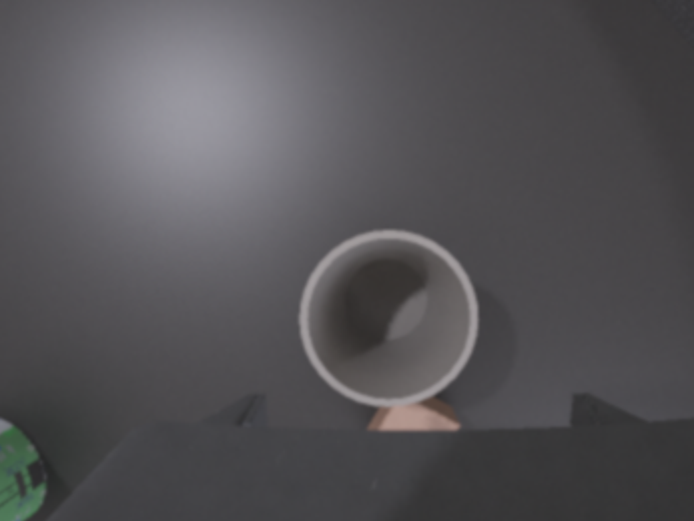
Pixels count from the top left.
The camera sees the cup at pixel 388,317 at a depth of 315 mm.
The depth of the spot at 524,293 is 314 mm.
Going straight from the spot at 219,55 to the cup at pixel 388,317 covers 179 mm.
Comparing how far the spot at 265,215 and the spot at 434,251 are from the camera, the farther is the spot at 265,215.
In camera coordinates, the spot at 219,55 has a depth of 319 mm.
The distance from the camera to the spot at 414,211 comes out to 316 mm.
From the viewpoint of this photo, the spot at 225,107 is 320 mm away.
